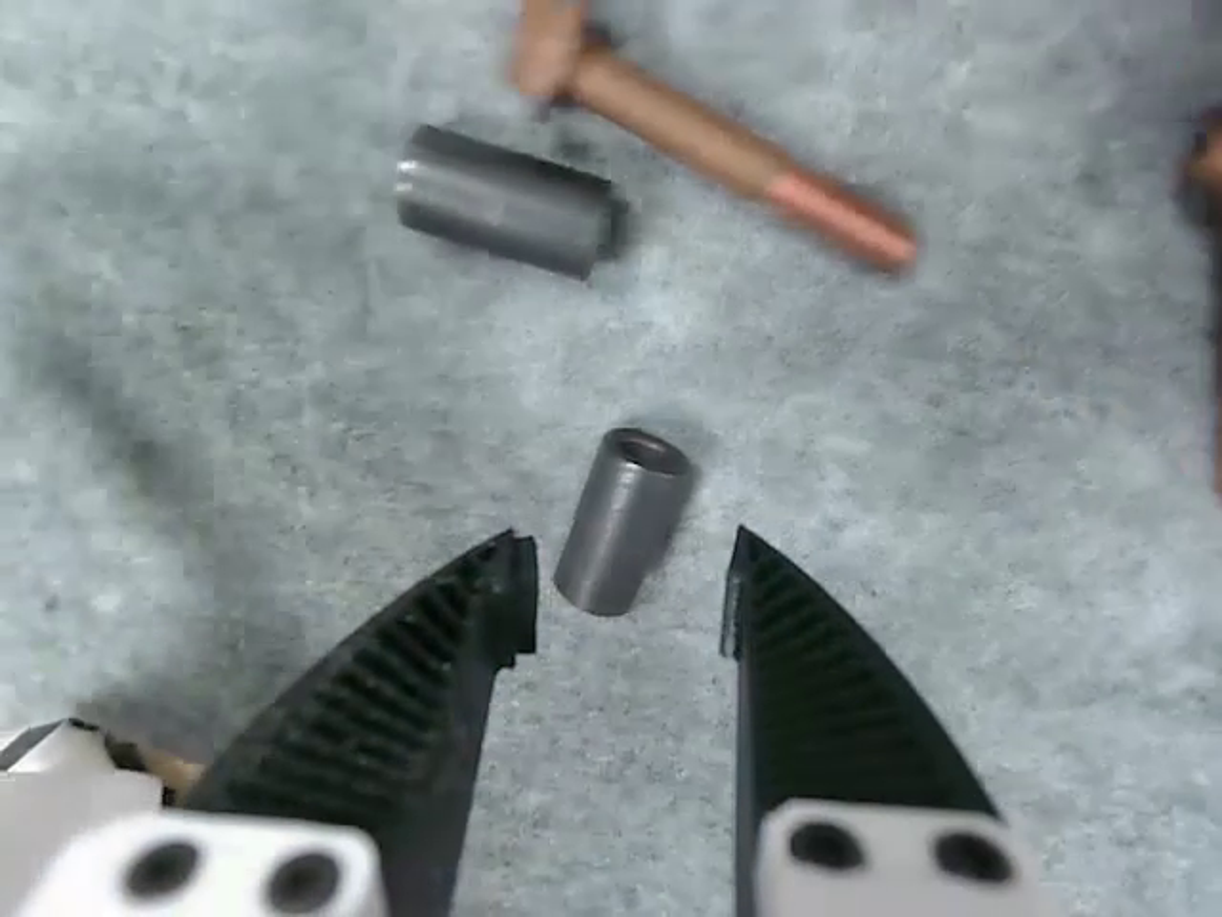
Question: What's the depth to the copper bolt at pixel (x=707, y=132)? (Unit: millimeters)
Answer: That's 138 mm.

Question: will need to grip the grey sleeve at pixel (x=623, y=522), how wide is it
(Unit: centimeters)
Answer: Looks like 2 cm.

